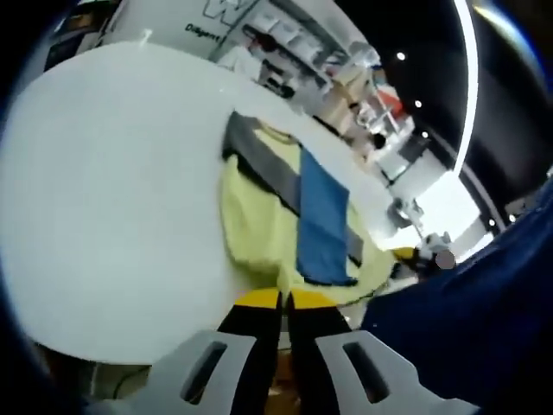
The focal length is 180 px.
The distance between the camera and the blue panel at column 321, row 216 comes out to 29.5 centimetres.
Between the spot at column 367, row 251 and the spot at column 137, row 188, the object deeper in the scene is the spot at column 367, row 251.
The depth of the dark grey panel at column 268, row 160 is 30.3 centimetres.
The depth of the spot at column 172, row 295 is 10.2 centimetres.
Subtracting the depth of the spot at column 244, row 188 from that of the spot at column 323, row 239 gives 3.8 centimetres.
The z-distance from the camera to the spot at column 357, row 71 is 117.4 centimetres.
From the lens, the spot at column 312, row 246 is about 23.2 centimetres away.
